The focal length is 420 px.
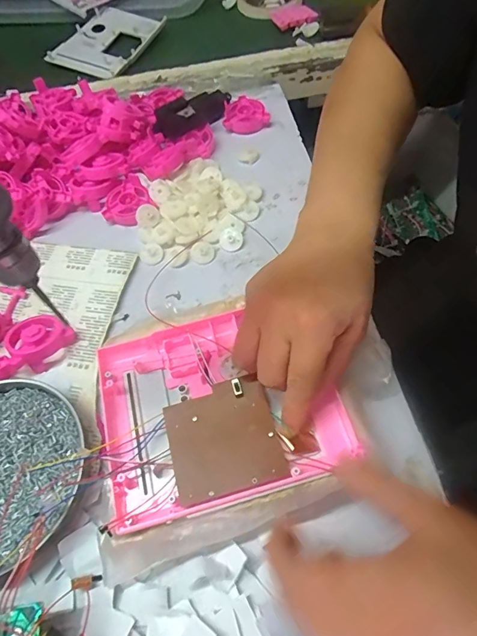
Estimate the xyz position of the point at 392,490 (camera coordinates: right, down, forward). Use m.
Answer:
(0.080, 0.090, 0.216)

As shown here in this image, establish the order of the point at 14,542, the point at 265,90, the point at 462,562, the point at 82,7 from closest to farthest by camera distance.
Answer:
the point at 462,562
the point at 14,542
the point at 265,90
the point at 82,7

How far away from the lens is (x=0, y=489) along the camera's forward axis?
0.30 metres

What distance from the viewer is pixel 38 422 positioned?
32.0 cm

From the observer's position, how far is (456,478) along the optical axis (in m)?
0.32

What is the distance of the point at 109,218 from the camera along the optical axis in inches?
17.18

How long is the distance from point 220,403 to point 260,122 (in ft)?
1.18

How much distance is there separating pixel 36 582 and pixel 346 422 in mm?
233

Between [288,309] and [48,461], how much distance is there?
0.711 ft

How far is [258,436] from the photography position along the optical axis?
0.935 feet

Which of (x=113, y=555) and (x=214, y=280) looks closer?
(x=113, y=555)

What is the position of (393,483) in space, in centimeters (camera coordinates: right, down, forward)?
(8.2, 8.7, 21.9)

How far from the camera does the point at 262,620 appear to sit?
0.25 meters

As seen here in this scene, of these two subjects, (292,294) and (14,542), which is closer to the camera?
(292,294)

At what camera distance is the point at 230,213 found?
1.403 feet

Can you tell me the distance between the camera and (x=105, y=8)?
0.63 metres

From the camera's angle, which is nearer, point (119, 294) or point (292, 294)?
point (292, 294)

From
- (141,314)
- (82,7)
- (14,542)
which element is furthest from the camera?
(82,7)

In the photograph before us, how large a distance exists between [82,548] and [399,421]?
0.25m

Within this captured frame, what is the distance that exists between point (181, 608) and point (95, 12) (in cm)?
75.2

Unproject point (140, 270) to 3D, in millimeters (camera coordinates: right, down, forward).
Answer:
(-96, -47, 405)

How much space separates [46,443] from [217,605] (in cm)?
16.7

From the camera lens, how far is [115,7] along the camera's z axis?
633mm
